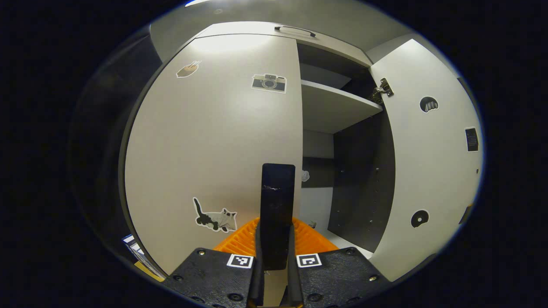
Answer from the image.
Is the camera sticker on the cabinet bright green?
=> No, it's grey and beige.
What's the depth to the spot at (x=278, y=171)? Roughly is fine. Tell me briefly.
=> Somewhere near 5 inches.
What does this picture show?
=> A fisheye view from a gripper facing a pale cabinet with stickers on it, with one door open and dark and light panels inside.
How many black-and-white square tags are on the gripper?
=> Two.
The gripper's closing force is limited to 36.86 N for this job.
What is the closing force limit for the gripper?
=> The closing force limit is 36.86 N.
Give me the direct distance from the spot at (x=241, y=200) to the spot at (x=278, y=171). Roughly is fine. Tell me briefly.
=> Roughly 2 inches in a straight line.
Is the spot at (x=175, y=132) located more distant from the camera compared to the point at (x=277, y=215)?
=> Yes.
